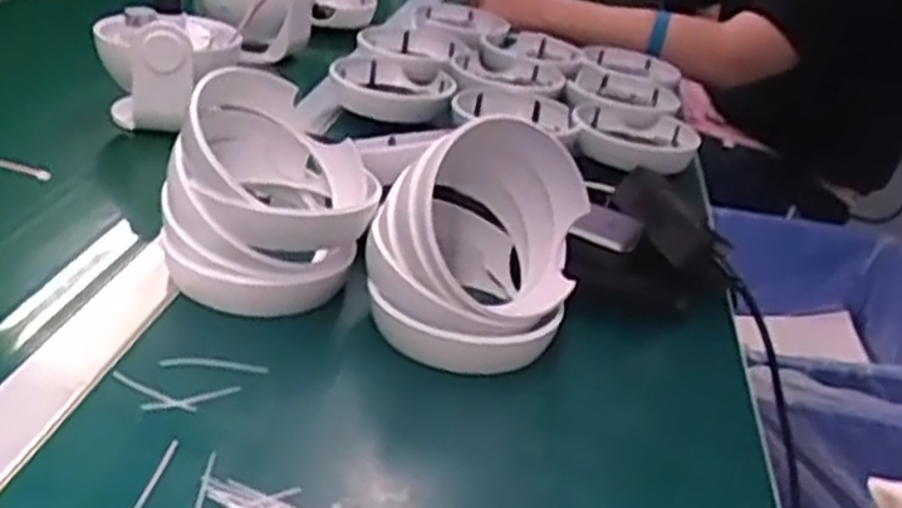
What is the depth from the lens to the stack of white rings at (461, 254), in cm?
54.7
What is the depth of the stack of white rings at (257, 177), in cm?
56.2
